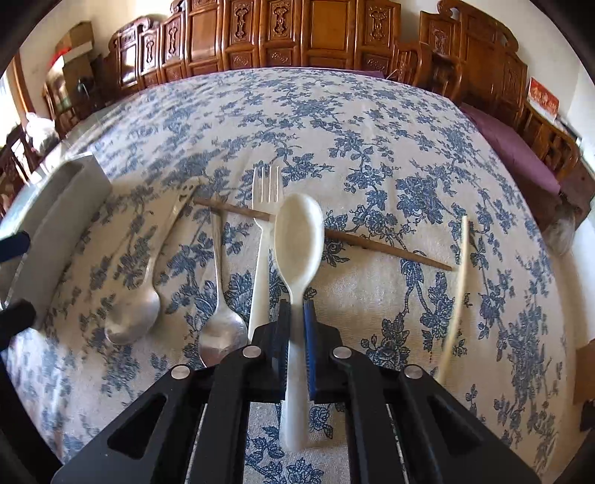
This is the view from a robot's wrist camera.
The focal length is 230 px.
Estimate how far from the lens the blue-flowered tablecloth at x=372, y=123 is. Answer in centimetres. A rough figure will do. 26
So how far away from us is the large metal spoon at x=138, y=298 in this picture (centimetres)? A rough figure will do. 13
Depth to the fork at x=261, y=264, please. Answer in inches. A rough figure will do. 6
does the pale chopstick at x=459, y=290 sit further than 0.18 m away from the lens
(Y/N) N
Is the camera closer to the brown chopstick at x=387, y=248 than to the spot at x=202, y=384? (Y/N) N
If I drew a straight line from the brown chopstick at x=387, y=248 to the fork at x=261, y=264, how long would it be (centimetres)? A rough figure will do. 9
